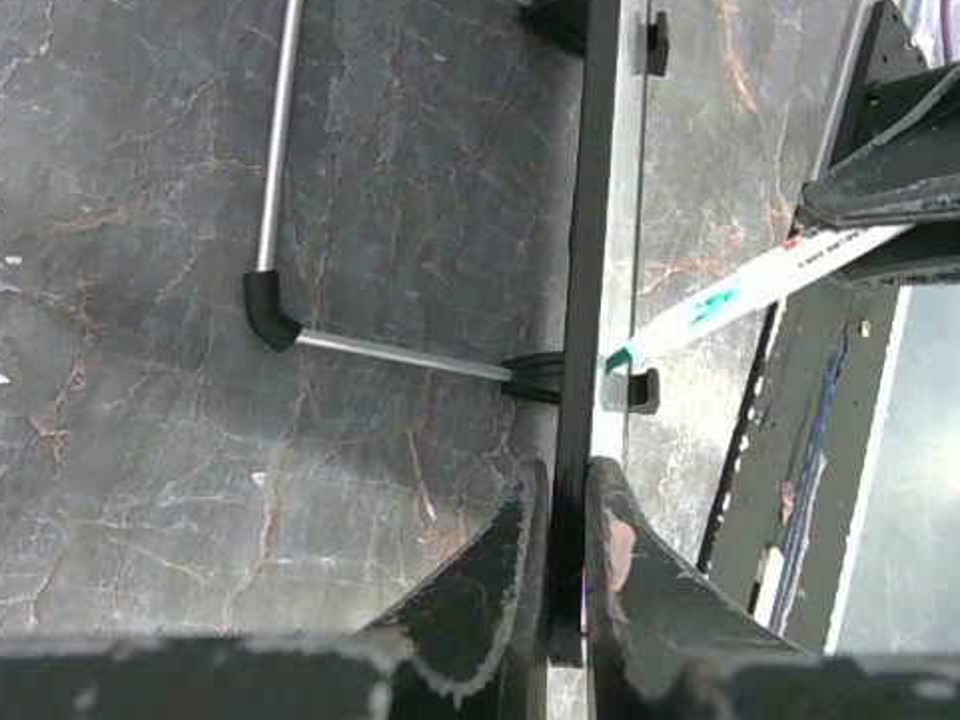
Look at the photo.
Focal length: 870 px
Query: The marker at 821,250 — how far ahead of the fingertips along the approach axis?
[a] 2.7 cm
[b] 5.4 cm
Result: b
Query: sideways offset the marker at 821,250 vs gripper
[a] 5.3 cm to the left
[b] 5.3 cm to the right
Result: b
